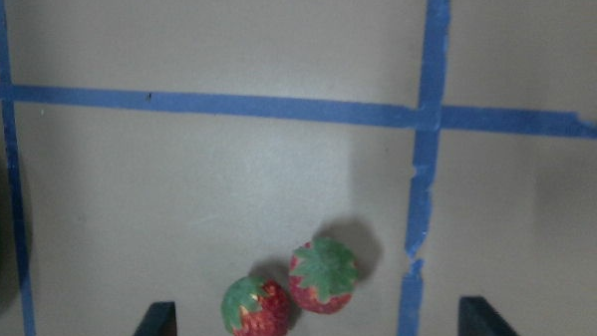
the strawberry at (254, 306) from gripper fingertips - 6cm
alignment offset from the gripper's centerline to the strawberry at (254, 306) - left by 2cm, down by 2cm
